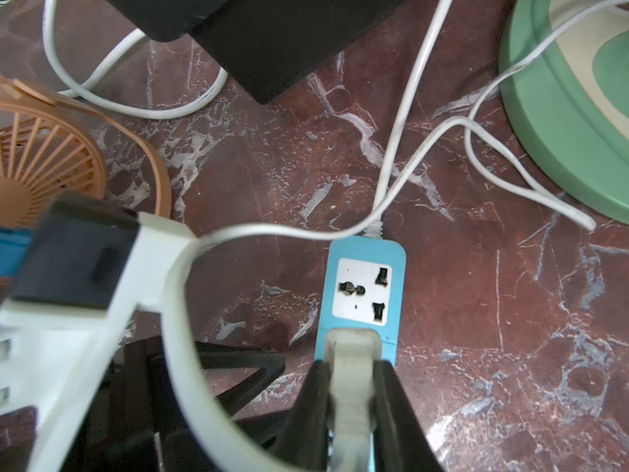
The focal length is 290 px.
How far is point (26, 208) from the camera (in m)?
0.20
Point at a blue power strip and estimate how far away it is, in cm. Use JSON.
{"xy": [358, 255], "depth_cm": 18.3}
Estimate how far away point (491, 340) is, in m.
0.19
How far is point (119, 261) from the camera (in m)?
0.10
